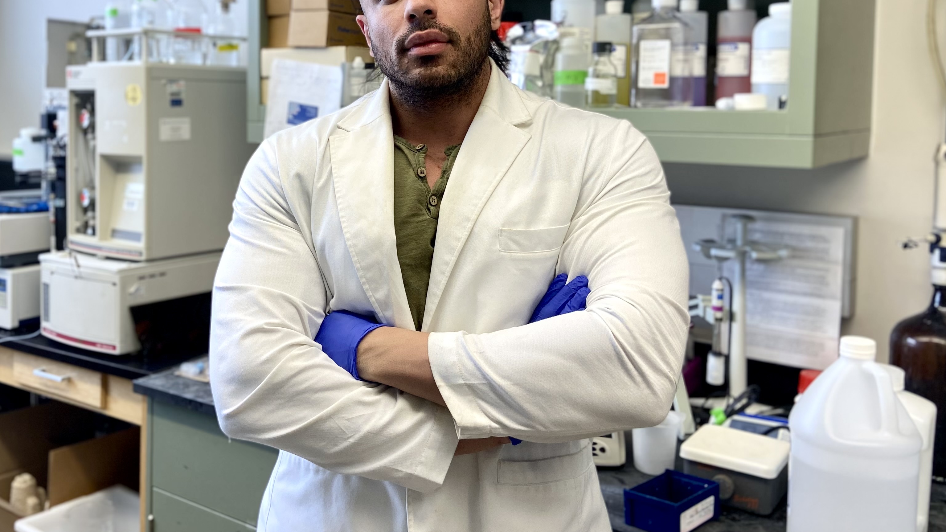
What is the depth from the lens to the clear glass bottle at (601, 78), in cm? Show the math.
Edges: (603, 41), (600, 106)
Actual span across the line of sight ≈ 12.6 cm
Span in pixels = √((603 - 600)² + (106 - 41)²) = 65 px
Focal length ≈ 870 px
Depth = focal length · actual span / span in pixels = 870 · 12.6 / 65 = 168.6 cm
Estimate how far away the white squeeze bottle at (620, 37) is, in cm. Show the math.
Edges: (621, 0), (617, 104)
Actual span across the line of sight ≈ 20.7 cm
Span in pixels = √((621 - 617)² + (104 - 0)²) = 104 px
Depth = focal length · actual span / span in pixels = 870 · 20.7 / 104 = 173.2 cm
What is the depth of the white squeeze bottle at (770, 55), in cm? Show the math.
Edges: (772, 3), (770, 109)
Actual span across the line of sight ≈ 18.3 cm
Span in pixels = √((772 - 770)² + (109 - 3)²) = 106 px
Depth = focal length · actual span / span in pixels = 870 · 18.3 / 106 = 150.2 cm
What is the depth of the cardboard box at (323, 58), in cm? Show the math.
Edges: (260, 64), (368, 49)
Actual span across the line of sight ≈ 25.0 cm
Span in pixels = √((368 - 260)² + (64 - 49)²) = 109 px
Depth = focal length · actual span / span in pixels = 870 · 25.0 / 109 = 199.5 cm
